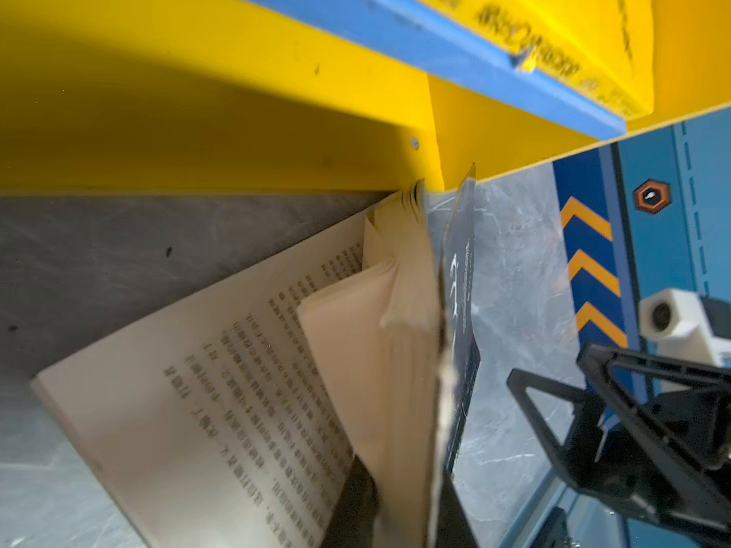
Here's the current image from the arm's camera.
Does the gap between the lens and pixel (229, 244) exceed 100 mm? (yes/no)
yes
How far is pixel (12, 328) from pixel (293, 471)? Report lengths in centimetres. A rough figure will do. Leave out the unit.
12
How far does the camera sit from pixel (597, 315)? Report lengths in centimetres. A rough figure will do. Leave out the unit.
52
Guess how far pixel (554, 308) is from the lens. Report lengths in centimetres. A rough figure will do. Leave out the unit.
44
